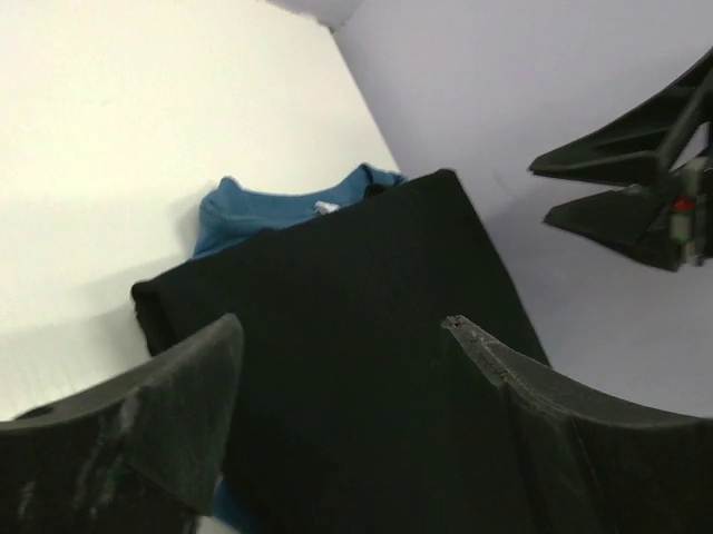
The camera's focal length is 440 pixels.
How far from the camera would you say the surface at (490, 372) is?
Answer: The distance from the camera to the surface at (490, 372) is 0.092 meters.
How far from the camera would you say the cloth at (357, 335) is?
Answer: The distance from the camera to the cloth at (357, 335) is 0.239 meters.
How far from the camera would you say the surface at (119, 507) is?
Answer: The distance from the camera to the surface at (119, 507) is 0.070 meters.
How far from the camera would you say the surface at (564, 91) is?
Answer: The distance from the camera to the surface at (564, 91) is 0.368 meters.
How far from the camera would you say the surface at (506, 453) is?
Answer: The distance from the camera to the surface at (506, 453) is 0.077 meters.
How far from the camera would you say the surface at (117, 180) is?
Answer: The distance from the camera to the surface at (117, 180) is 0.216 meters.
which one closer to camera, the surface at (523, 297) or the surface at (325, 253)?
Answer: Checking the surface at (523, 297) against the surface at (325, 253), the one with less depth is the surface at (325, 253).
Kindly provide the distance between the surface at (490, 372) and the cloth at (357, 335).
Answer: The distance separating the surface at (490, 372) and the cloth at (357, 335) is roughly 0.151 meters.
